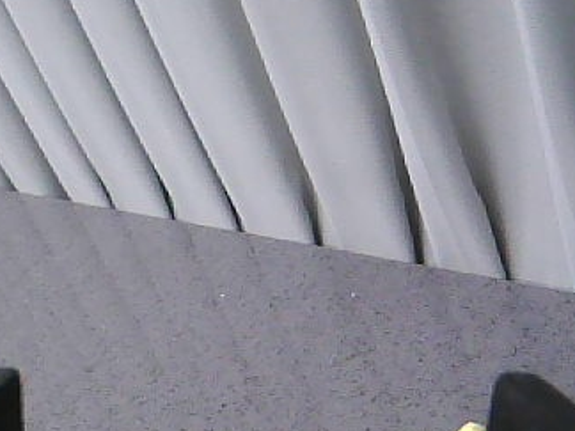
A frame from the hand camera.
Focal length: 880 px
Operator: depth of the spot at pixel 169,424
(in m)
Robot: Roughly 0.766 m
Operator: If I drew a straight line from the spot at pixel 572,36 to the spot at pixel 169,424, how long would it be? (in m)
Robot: Roughly 0.453 m
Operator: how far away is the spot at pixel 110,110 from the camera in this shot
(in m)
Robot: Roughly 1.035 m
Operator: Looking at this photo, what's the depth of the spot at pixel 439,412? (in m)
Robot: Roughly 0.671 m
